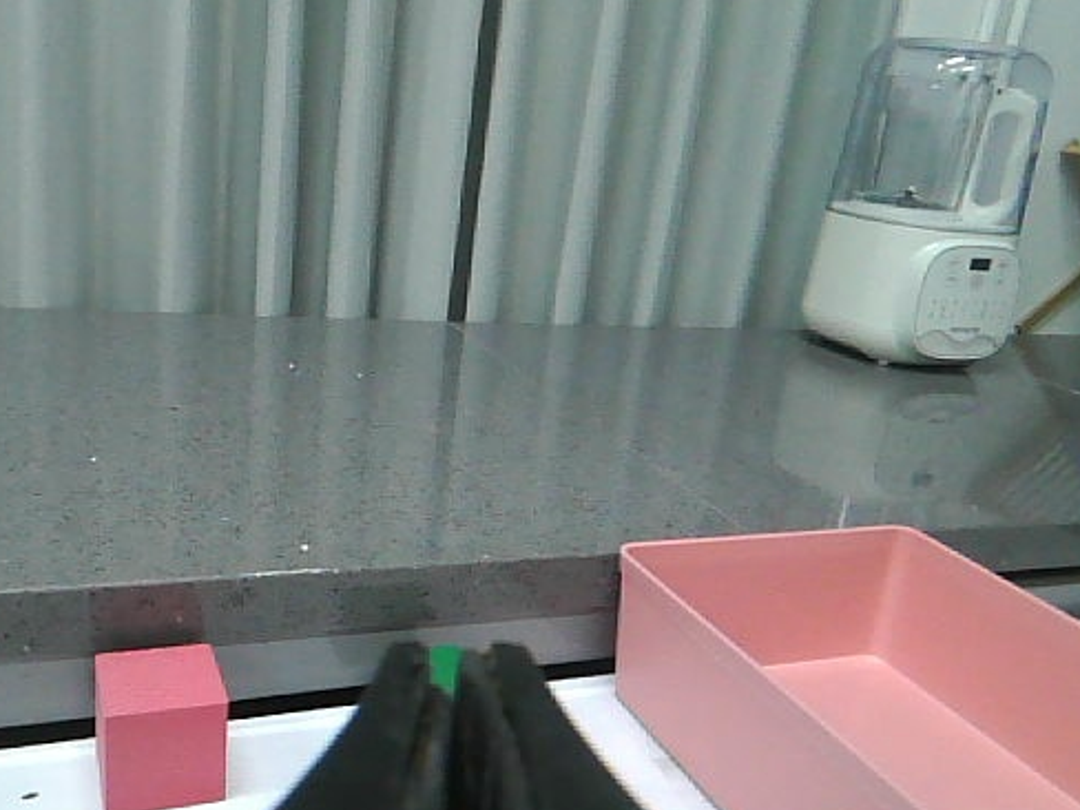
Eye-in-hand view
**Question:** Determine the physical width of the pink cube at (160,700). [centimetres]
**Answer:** 6.1 cm.

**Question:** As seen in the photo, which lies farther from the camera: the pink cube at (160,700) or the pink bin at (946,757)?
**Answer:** The pink bin.

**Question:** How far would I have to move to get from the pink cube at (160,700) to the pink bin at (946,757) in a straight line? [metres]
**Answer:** 0.475 m.

